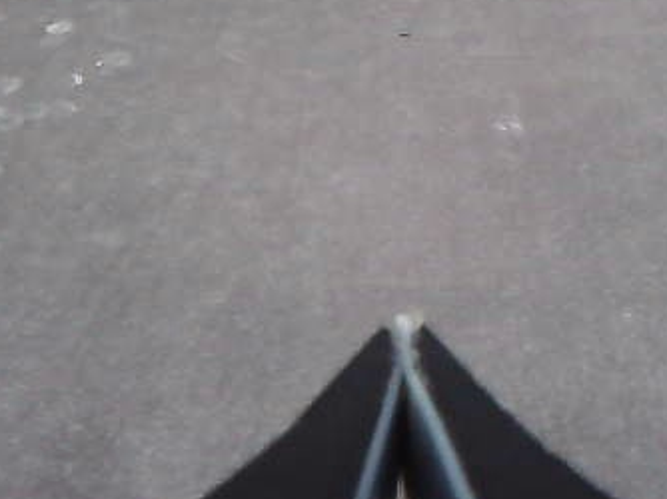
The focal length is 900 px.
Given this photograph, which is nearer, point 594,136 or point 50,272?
point 50,272

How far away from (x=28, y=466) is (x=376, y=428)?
192 millimetres

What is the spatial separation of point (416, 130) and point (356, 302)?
0.118 m

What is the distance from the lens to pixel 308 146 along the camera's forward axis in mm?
393

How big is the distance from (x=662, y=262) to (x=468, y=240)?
7.2cm

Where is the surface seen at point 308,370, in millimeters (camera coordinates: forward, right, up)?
(289, -8, -38)

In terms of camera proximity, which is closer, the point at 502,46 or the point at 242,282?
the point at 242,282

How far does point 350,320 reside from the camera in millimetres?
306

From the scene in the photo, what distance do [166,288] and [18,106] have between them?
6.07 inches

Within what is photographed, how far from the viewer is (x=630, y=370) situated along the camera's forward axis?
0.937 ft

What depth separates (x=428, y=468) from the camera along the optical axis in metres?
0.101

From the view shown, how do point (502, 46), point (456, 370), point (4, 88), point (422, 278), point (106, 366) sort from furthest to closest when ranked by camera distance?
point (502, 46)
point (4, 88)
point (422, 278)
point (106, 366)
point (456, 370)

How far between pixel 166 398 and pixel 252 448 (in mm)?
34

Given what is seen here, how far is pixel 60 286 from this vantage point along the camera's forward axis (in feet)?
1.061

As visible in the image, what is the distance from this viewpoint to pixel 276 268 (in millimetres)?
328

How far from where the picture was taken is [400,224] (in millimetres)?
347

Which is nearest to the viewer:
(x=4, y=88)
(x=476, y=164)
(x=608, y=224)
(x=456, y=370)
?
(x=456, y=370)

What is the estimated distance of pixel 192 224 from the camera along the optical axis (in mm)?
349

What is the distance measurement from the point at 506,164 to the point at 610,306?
9.3cm

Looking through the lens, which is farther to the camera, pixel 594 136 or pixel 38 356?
pixel 594 136

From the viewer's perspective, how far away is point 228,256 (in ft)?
1.095

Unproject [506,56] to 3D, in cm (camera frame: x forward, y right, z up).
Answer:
(45.8, 9.0, 10.0)

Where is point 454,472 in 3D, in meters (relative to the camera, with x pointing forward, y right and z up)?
(0.089, 0.012, -0.022)
